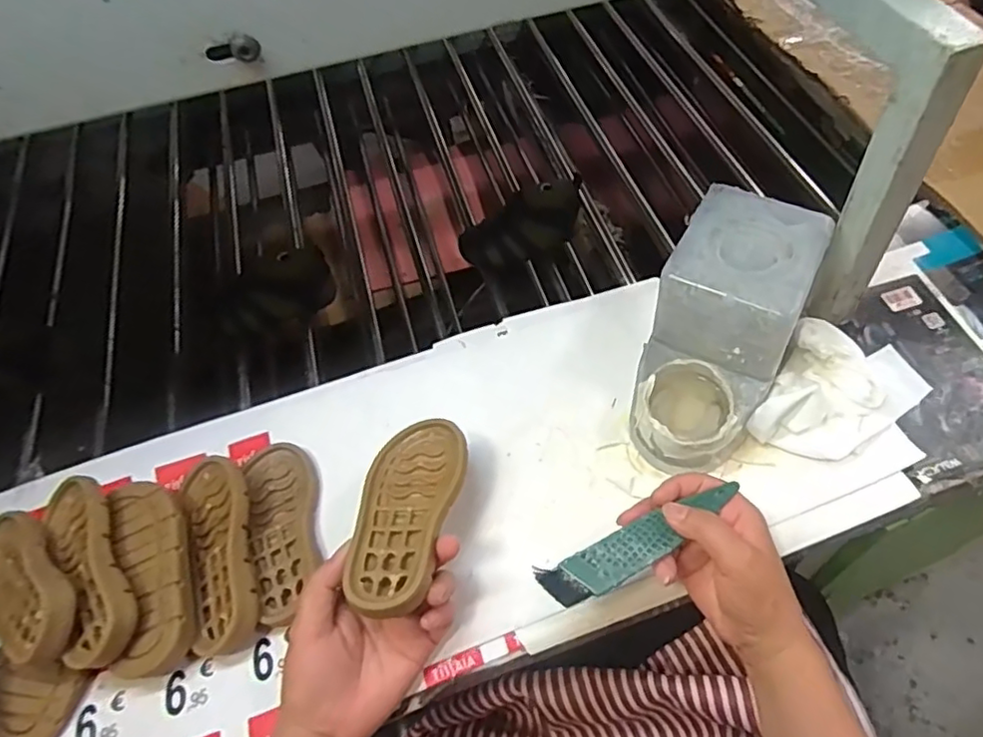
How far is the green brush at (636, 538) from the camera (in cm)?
40.1
